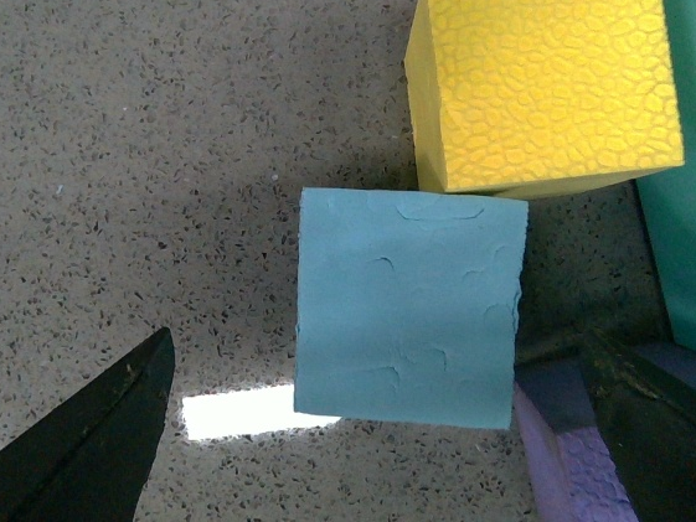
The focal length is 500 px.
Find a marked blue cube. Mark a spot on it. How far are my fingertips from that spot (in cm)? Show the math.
Where the fingertips would meet: pixel (365, 341), depth ≈ 10.0 cm
Marked blue cube: pixel (410, 273), depth ≈ 11.5 cm
Ahead = object depth - fingertip depth = 11.5 - 10.0 = 1.5 cm
Right of the fingertips ≈ 1.1 cm
Down from the fingertips ≈ -1.3 cm
Distance = sqrt(ahead^2 + right^2 + down^2) = sqrt(1.5^2 + 1.1^2 + (-1.3)^2) = 2.3 cm
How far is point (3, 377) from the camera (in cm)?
18.4
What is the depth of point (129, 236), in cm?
18.4
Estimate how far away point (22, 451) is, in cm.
6.6
